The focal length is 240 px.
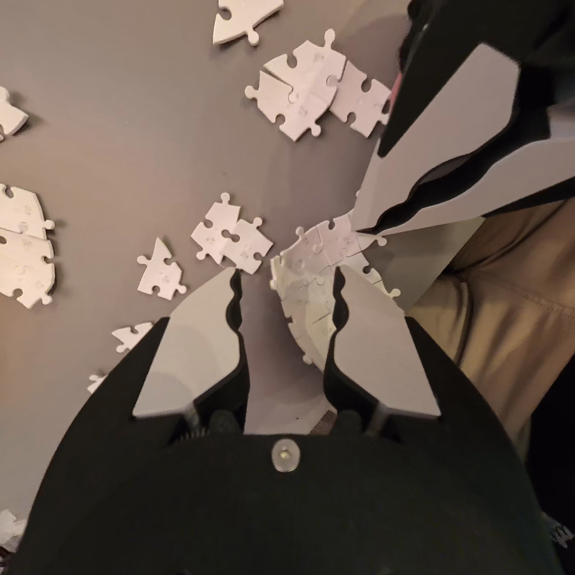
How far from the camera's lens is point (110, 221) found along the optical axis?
153 mm

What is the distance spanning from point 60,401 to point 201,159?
220mm

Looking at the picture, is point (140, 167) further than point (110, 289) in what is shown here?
No

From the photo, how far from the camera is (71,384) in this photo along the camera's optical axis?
191 mm

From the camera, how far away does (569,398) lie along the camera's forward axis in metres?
0.204

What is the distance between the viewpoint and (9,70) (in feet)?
0.410

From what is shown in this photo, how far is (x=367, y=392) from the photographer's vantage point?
0.064 m

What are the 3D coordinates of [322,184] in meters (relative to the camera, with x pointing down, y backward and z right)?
(-0.066, -0.155, 0.022)

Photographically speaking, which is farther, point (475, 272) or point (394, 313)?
point (475, 272)

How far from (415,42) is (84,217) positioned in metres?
0.185

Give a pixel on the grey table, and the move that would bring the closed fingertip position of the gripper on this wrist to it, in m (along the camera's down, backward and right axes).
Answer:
(124, 155), offset (-0.067, 0.001, -0.096)

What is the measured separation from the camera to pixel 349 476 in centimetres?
4.6

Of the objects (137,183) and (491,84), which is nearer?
(491,84)

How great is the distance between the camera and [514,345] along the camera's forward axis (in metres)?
0.227

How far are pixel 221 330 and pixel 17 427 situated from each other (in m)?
0.254

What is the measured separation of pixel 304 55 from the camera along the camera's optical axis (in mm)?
131

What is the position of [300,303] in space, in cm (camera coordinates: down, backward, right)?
(1.0, -16.1, 0.9)

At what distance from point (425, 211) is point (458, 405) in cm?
9.0
